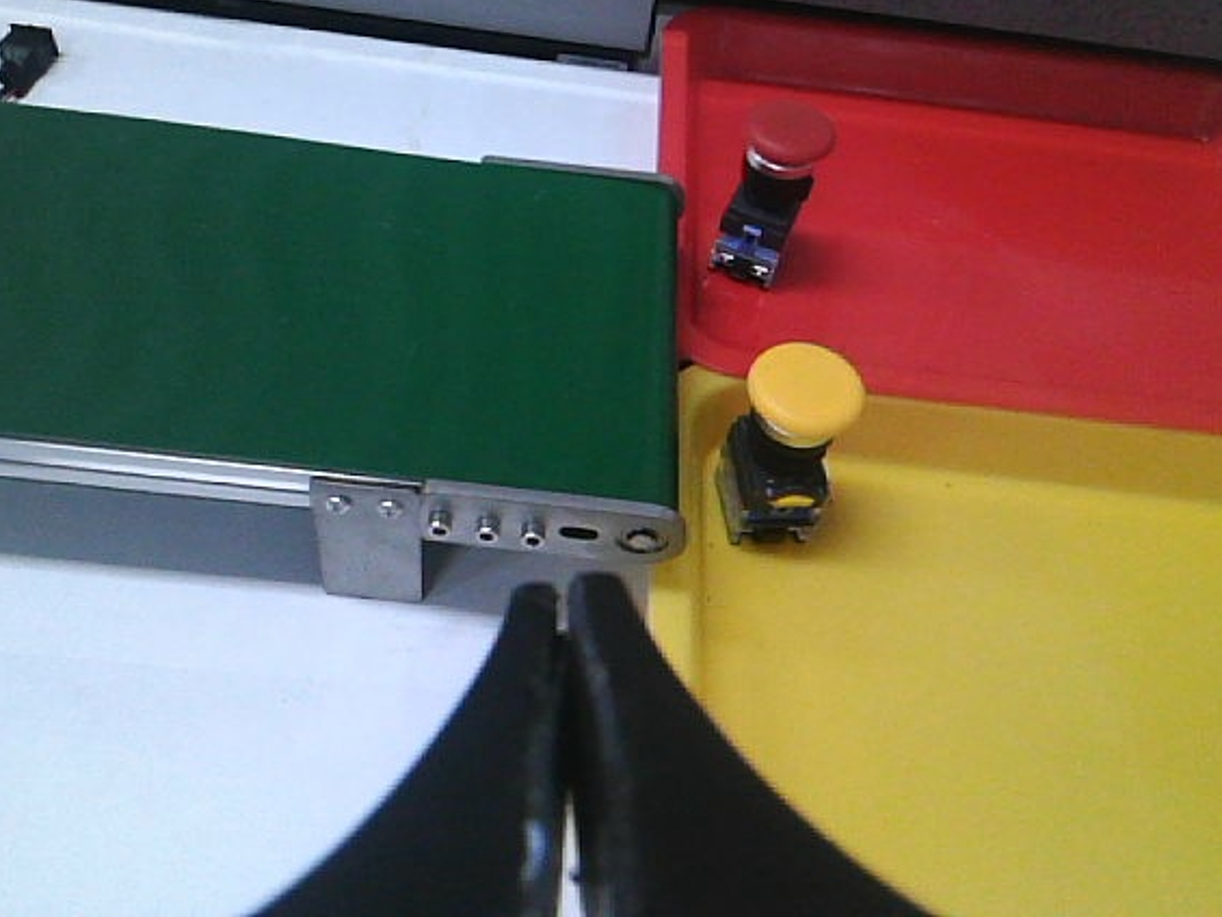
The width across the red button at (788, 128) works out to 0.035 meters.
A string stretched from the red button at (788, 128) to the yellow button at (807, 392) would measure 0.138 meters.
